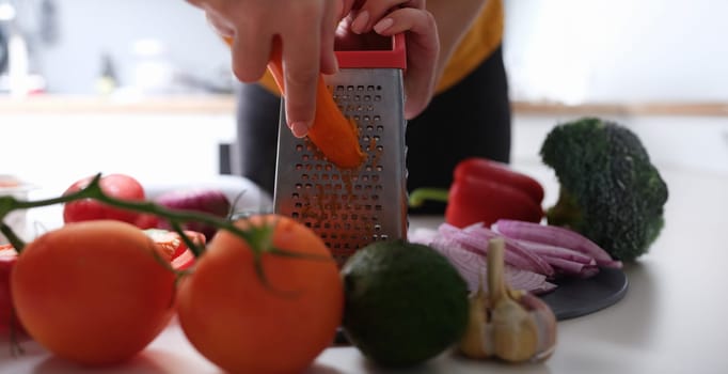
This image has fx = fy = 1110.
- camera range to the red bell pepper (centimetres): 99
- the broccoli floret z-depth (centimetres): 90
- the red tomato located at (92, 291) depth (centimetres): 60
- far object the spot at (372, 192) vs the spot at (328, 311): spot at (372, 192)
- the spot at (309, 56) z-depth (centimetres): 67
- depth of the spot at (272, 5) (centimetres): 66
